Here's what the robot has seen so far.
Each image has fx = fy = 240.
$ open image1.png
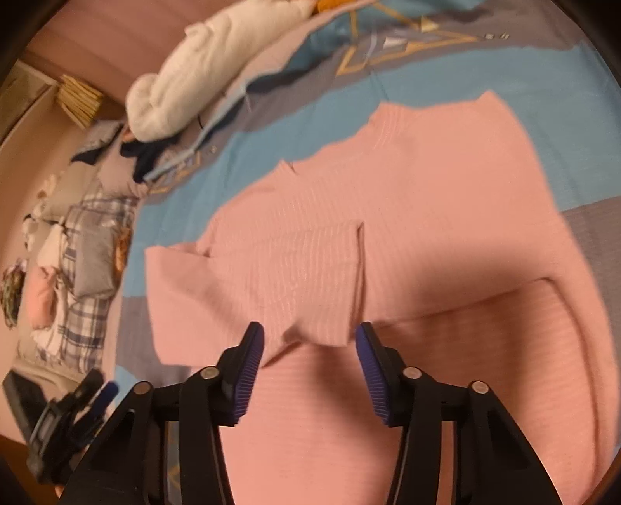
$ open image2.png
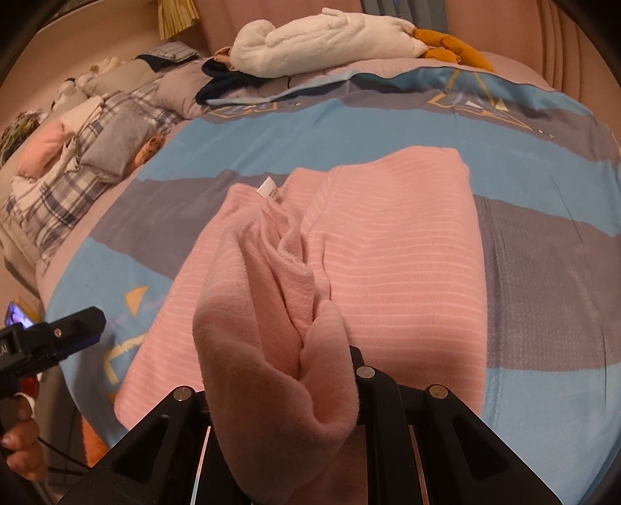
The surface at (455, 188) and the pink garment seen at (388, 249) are 69 mm apart.
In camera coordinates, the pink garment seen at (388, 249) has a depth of 125 mm.
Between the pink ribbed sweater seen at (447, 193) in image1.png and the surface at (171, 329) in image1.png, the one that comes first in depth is the pink ribbed sweater seen at (447, 193) in image1.png.
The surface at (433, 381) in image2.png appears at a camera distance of 85 mm.
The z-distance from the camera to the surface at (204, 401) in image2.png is 67 mm.
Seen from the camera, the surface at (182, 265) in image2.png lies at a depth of 204 mm.
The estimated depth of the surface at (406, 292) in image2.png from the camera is 109 mm.
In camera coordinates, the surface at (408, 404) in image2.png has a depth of 66 mm.
